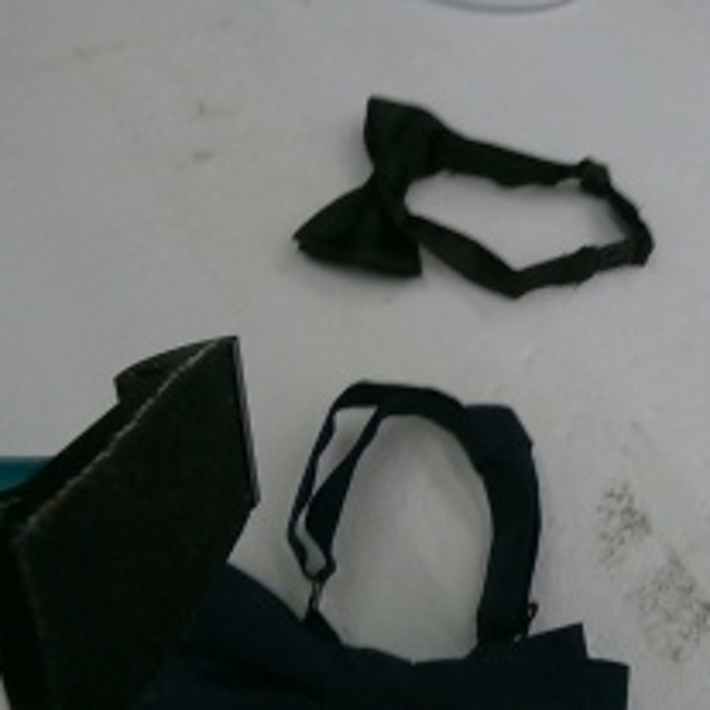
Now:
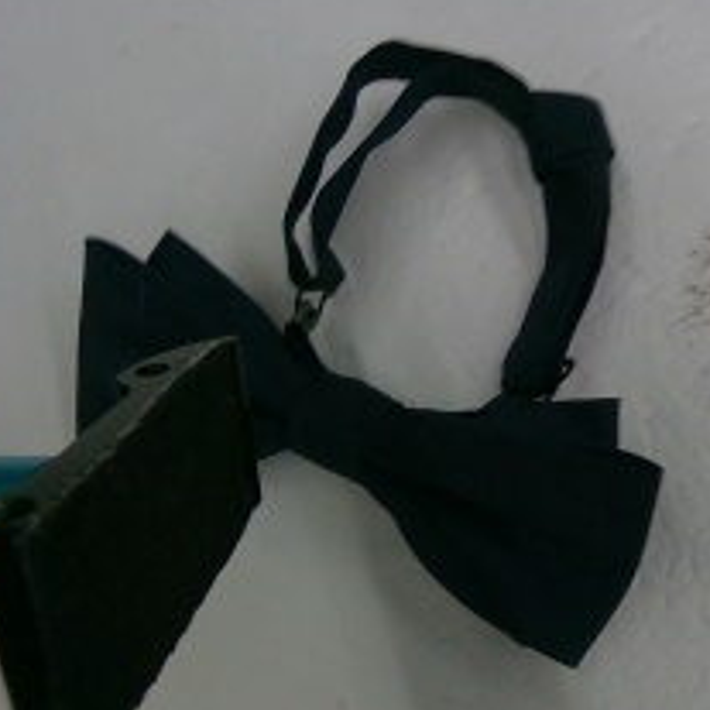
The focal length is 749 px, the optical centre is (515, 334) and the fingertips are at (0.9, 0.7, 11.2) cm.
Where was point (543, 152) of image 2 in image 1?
[479, 449]
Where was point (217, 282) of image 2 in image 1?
[242, 582]
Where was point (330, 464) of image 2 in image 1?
out of view
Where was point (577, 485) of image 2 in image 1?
[567, 695]
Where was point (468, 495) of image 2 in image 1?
out of view
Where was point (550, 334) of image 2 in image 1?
[515, 584]
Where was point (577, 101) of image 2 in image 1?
[498, 409]
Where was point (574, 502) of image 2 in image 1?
out of view
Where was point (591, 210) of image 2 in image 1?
[525, 488]
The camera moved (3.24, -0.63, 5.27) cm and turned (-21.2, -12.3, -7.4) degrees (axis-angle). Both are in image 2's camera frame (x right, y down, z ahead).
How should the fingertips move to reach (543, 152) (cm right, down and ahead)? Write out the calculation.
Match in image 1: (479, 449)
Lens distortion: small
With the camera's turn undone = (479, 449) rotated by (21.2, 12.3, 7.4) degrees = (647, 173)
Shift in x = 647 − 543 = 104 px
Pixels from centre = 647 − 515 = 132 px
Depth = (focal length × move right − pixels from centre × move ahead) / shift = (749 × 3.24 − 132 × 5.27) / 104 = (2426.76 − 695.64) / 104 = 1731.12 / 104 = 16.6 cm
Right of the camera = (x − centre x) × depth / focal length = (543 − 515) × 16.6 / 749 = 0.6 cm
Down from the camera = (y − centre y) × depth / focal length = (152 − 334) × 16.6 / 749 = -4.0 cm
From the fingertips = (right, down, depth) − fingertips = (0.6, -4.0, 16.6) − (0.9, 0.7, 11.2) = (-0.3, -4.7, 5.4) cm
Would closing now pinch that exact spot? no
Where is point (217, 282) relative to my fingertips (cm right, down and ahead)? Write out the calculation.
Match in image 1: (242, 582)
Lens distortion: small
With the camera's turn undone = (242, 582) rotated by (21.2, 12.3, 7.4) degrees = (412, 267)
Shift in x = 412 − 217 = 195 px
Pixels from centre = 412 − 515 = -103 px
Depth = (focal length × move right − pixels from centre × move ahead) / shift = (749 × 3.24 − (-103) × 5.27) / 195 = (2426.76 − (-542.81)) / 195 = 2969.57 / 195 = 15.2 cm
Right of the camera = (x − centre x) × depth / focal length = (217 − 515) × 15.2 / 749 = -6.0 cm
Down from the camera = (y − centre y) × depth / focal length = (282 − 334) × 15.2 / 749 = -1.1 cm
From the fingertips = (right, down, depth) − fingertips = (-6.0, -1.1, 15.2) − (0.9, 0.7, 11.2) = (-6.9, -1.8, 4.0) cm
Would closing now pinch that exact spot? no
